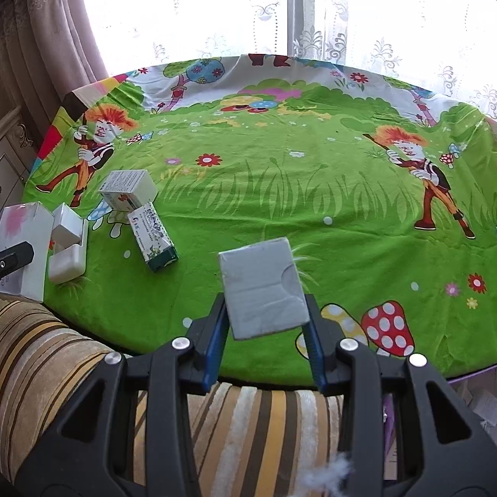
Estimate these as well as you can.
the small white cube box at pixel (263, 292) width (cm): 3.3
distance from camera to the small white cube box at pixel (263, 292) (cm): 9.8
